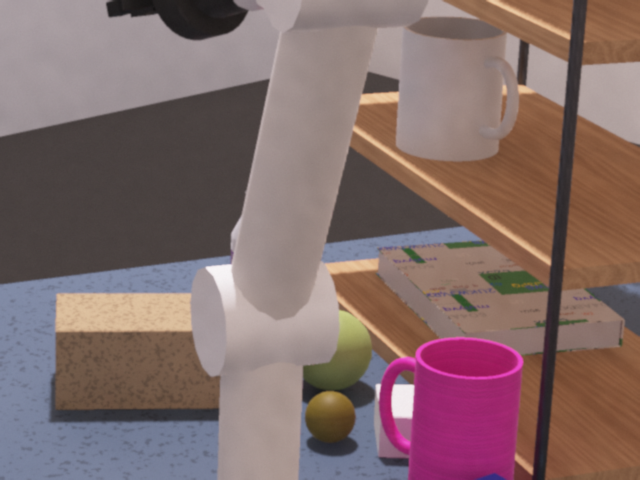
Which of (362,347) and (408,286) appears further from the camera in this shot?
(408,286)

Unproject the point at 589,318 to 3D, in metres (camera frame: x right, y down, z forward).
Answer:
(0.232, 0.068, 1.687)

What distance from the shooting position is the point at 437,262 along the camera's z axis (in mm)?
1806

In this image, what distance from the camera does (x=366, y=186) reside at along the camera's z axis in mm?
5119

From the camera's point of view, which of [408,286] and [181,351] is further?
[408,286]

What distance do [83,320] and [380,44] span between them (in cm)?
472.7

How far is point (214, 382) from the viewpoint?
1.568 meters

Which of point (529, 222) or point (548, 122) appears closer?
point (529, 222)

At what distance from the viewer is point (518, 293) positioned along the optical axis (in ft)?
5.702

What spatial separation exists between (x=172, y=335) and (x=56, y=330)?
3.59 inches

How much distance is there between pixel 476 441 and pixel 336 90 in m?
0.385

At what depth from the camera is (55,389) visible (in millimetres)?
1554

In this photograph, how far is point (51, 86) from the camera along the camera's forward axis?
18.039 feet

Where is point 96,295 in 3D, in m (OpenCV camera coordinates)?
(-0.185, 0.046, 1.616)

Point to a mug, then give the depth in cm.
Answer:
(458, 409), 137.9 cm

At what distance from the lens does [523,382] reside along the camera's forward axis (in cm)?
161.4

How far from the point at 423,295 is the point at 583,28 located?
1.509ft

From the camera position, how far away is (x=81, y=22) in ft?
18.105
